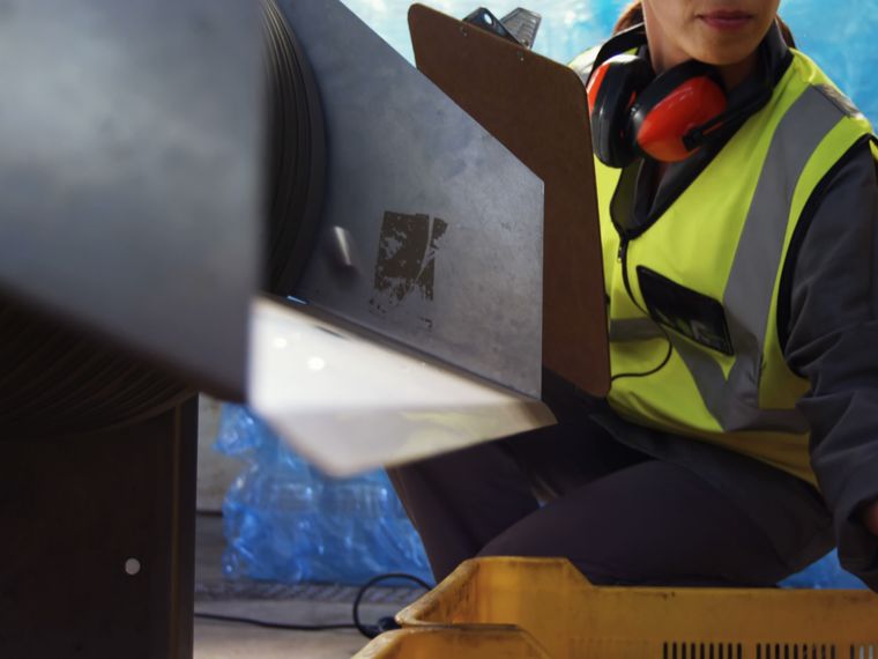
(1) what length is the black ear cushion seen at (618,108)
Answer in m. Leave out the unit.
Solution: 0.10
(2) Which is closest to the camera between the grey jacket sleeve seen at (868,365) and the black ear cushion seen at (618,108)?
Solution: grey jacket sleeve
